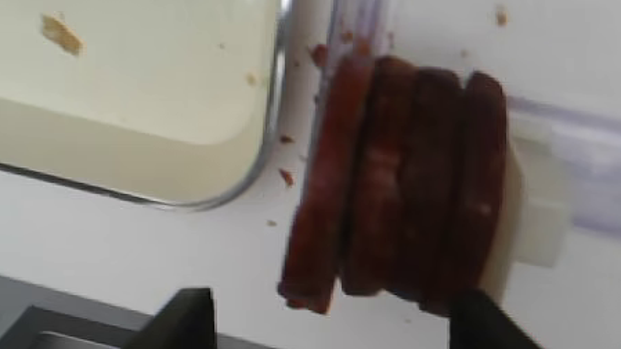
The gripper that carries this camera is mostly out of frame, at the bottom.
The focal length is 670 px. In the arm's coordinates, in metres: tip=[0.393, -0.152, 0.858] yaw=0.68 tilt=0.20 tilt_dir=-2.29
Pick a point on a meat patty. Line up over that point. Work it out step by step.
Meat patty: pixel (375, 201)
Where the gripper would land: (362, 245)
Gap right in the image: about 0.002 m
Gap up in the image: about 0.011 m
Image right, in the arm's axes = (cos(yaw), sin(yaw)) = (cos(0.68), sin(0.68)) = (0.778, 0.629)
Image up, in the arm's axes = (-sin(yaw), cos(yaw)) = (-0.629, 0.778)
Move = gap right * image right + gap up * image up = 0.002 * (0.778, 0.629) + 0.011 * (-0.629, 0.778) = (-0.005, 0.010) m
Goal = tip + move = (0.393, -0.152) + (-0.005, 0.010) = (0.388, -0.142) m
Length of the move = sqrt((-0.005)^2 + 0.010^2) = 0.011 m
Already lined up (within 0.02 m)? 0.011 < 0.02, so yes
